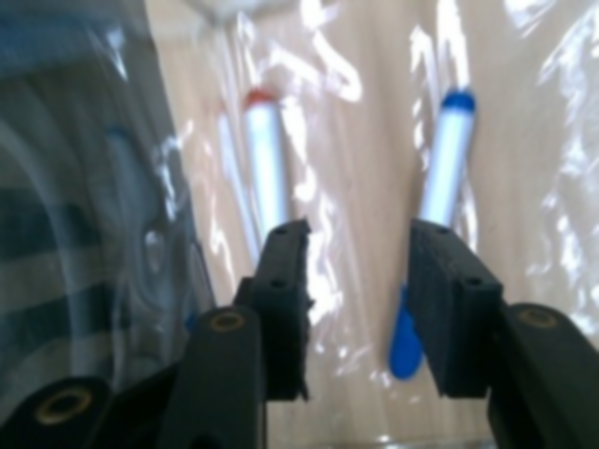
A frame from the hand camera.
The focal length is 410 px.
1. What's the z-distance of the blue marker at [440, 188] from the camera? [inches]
The camera sees the blue marker at [440, 188] at a depth of 7.0 inches.
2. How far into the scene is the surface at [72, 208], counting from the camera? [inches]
Along the camera's viewing axis, the surface at [72, 208] is 9.2 inches out.
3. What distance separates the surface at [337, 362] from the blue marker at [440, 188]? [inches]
Between the surface at [337, 362] and the blue marker at [440, 188], the distance is 4.2 inches.
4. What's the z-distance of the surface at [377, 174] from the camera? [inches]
The depth at the surface at [377, 174] is 7.7 inches.
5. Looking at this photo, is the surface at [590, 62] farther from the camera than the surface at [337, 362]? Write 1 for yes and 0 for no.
0
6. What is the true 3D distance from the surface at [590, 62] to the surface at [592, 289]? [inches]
The Euclidean distance from the surface at [590, 62] to the surface at [592, 289] measures 4.0 inches.
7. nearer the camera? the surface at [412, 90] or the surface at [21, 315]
The nearer to the camera, of the surface at [412, 90] and the surface at [21, 315], is the surface at [412, 90].
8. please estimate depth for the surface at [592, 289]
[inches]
The distance between the lens and the surface at [592, 289] is 7.0 inches.
